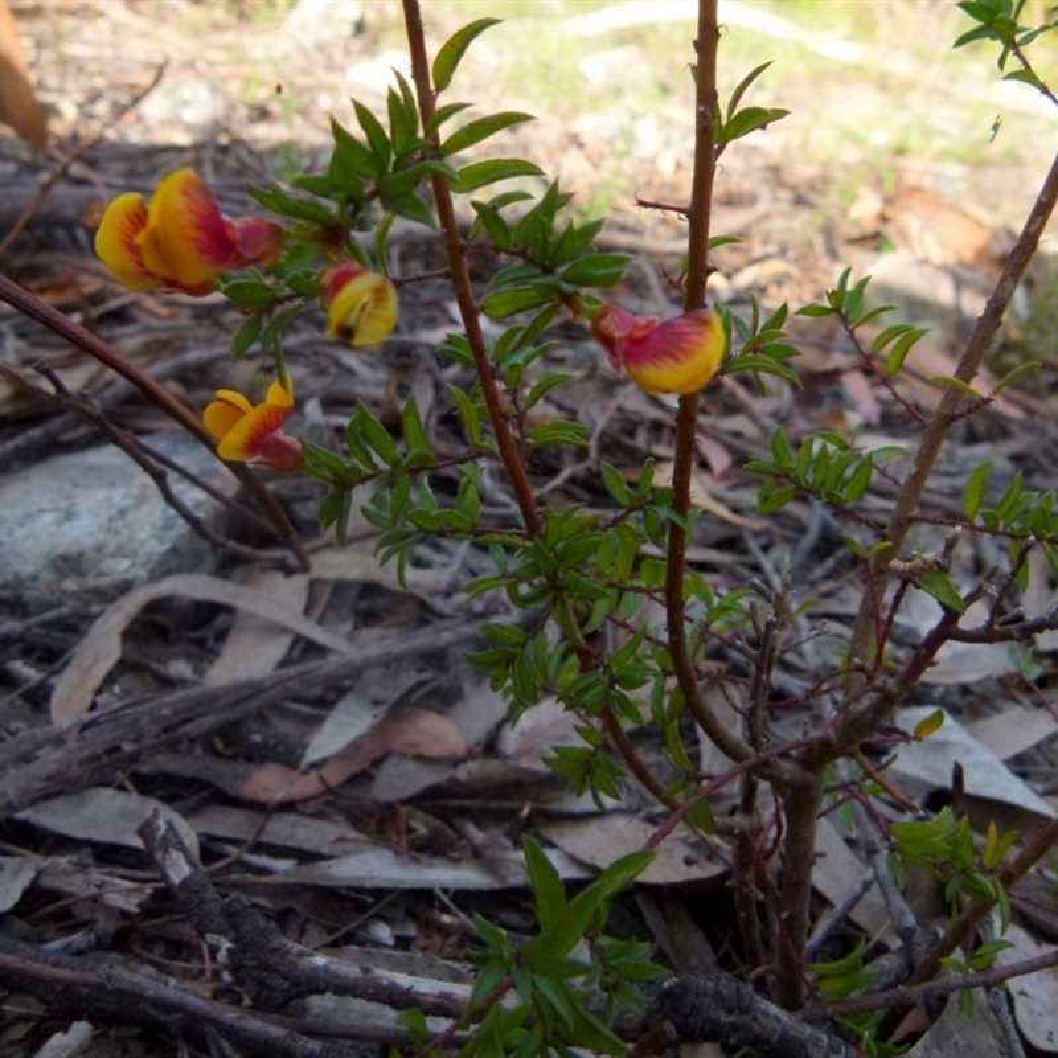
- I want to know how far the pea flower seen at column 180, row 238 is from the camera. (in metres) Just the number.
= 0.135
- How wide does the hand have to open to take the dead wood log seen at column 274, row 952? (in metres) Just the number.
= 0.008
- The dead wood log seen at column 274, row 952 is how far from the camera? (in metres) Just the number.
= 0.177
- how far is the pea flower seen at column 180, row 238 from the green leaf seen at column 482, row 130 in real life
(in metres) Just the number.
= 0.027
